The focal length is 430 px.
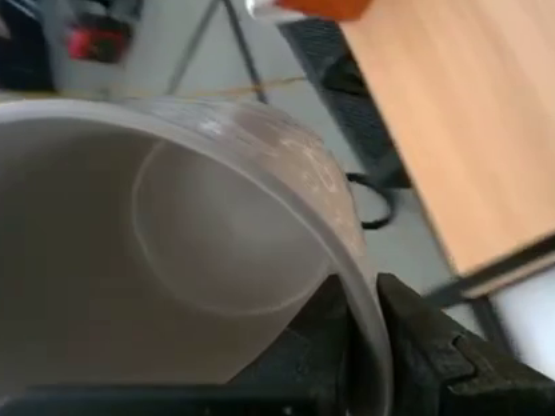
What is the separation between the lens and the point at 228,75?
248.1cm

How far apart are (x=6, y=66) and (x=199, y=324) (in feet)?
11.754

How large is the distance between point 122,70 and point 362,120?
2.986 m

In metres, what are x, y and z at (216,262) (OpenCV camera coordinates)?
(-0.021, 0.020, 0.159)

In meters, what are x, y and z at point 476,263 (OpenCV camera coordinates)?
(0.182, 0.050, 0.374)

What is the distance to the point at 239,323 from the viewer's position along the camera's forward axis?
0.156 meters

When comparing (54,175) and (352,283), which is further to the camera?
(54,175)

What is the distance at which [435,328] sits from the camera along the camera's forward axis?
72 mm

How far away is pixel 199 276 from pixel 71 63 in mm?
3581

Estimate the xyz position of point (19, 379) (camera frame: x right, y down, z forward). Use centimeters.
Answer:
(-6.9, 4.6, 12.2)

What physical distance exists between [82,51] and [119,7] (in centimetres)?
40.4

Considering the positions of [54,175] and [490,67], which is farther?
[490,67]

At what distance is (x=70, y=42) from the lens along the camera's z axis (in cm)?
312.8

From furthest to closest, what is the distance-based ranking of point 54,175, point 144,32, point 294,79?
point 144,32, point 294,79, point 54,175

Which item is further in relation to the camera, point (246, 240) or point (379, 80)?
point (379, 80)

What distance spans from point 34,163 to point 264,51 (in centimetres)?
225.1

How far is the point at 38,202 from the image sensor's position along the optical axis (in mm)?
125

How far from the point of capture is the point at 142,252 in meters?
0.154

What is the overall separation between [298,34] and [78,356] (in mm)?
1065

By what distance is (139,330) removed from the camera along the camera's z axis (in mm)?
147

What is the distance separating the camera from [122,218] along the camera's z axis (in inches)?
5.86

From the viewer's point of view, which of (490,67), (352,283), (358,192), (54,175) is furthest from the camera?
(358,192)

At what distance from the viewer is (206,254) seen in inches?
6.24
